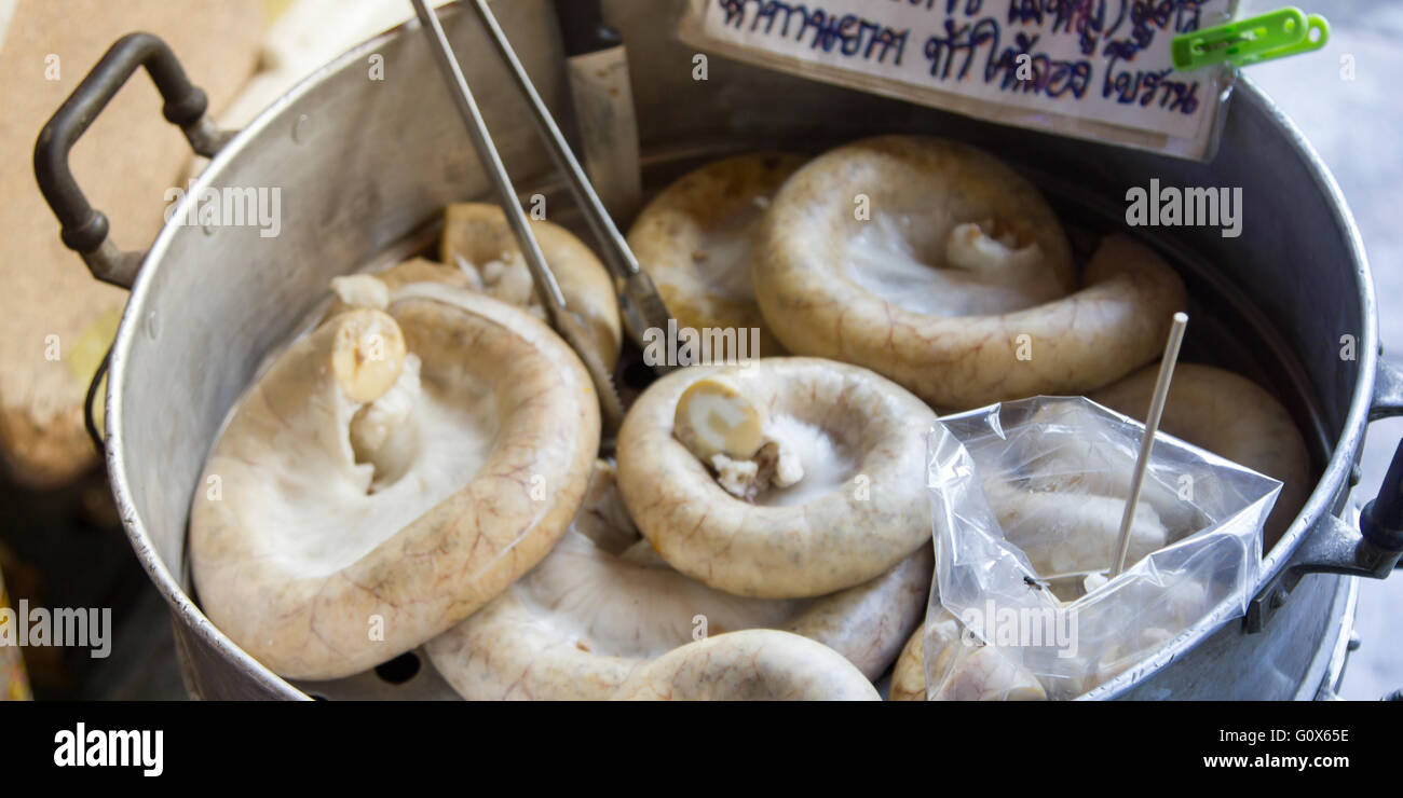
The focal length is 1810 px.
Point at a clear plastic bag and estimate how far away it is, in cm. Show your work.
Position in the image: (1067, 535)
Endpoints: (934, 591), (1278, 490)
Size in pixels = sqrt((1278 - 934)**2 + (591 - 490)**2) = 359 px
Physical size ~ 10.7 cm
Depth = focal length * physical size / size in pixels = 1810 * 10.7 / 359 = 53.9 cm
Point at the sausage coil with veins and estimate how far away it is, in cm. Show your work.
Position in the image: (952, 279)
Endpoints: (766, 229), (1166, 330)
Size in pixels = sqrt((1166 - 766)**2 + (330 - 229)**2) = 413 px
Physical size ~ 15.0 cm
Depth = focal length * physical size / size in pixels = 1810 * 15.0 / 413 = 65.7 cm
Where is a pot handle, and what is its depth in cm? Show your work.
Position in the image: (79, 122)
Endpoints: (70, 248), (160, 41)
Size in pixels = sqrt((160 - 70)**2 + (248 - 41)**2) = 226 px
Physical size ~ 7.6 cm
Depth = focal length * physical size / size in pixels = 1810 * 7.6 / 226 = 60.9 cm
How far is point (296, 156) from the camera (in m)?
0.66
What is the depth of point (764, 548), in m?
0.56
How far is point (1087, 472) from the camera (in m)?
0.57
